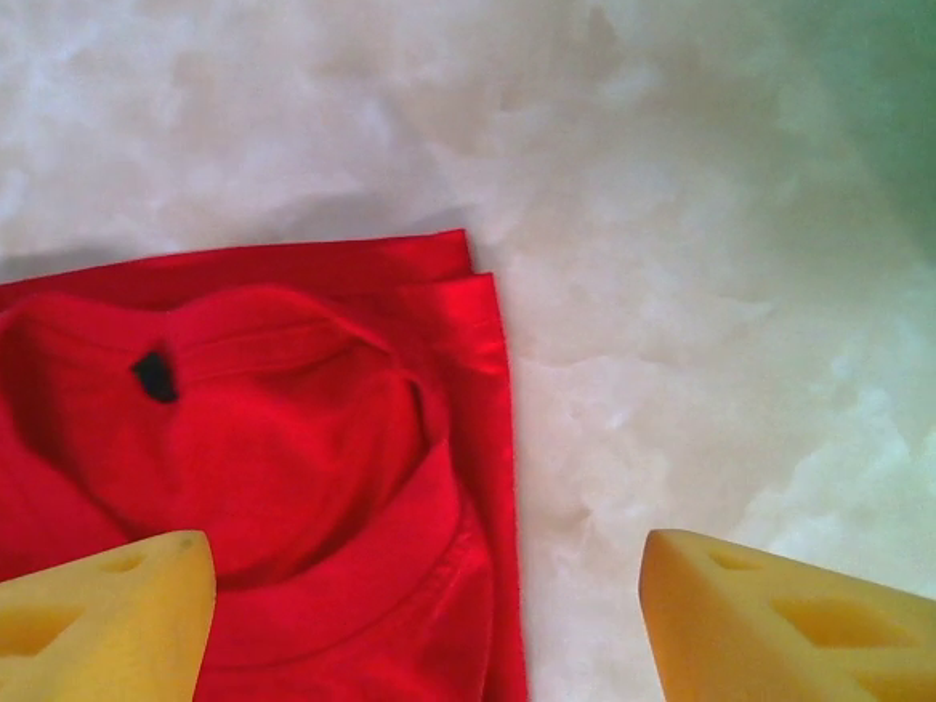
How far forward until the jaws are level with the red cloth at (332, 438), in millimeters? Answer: about 75 mm
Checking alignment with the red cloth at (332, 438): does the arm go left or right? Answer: left
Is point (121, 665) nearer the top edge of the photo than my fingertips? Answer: no
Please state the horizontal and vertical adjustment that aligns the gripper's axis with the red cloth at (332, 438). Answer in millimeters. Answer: left 25 mm and down 32 mm
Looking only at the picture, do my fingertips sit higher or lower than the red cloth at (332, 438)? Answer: lower
